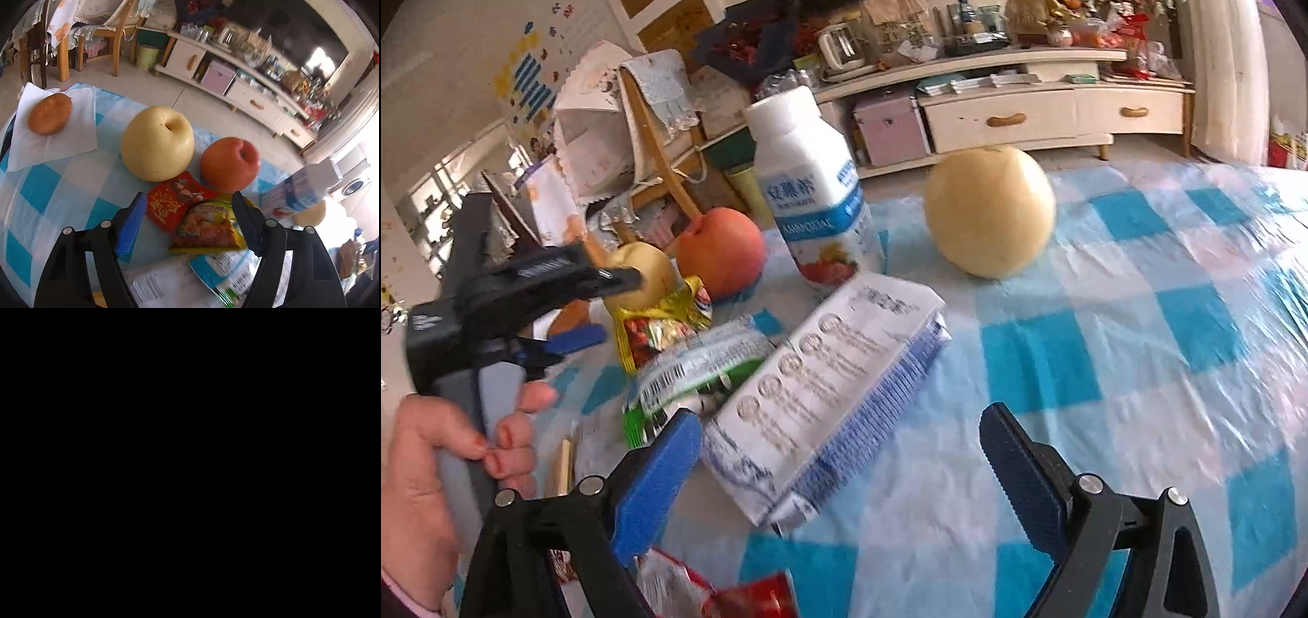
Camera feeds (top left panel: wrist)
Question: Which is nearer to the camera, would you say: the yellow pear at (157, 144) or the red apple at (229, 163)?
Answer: the yellow pear

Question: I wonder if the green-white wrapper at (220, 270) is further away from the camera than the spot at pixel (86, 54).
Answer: no

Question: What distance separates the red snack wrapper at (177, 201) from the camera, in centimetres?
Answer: 13.4 centimetres

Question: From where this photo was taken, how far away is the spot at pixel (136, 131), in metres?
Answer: 0.115 metres

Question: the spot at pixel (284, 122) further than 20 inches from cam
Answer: yes

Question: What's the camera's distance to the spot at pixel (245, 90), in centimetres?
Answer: 101.6 centimetres

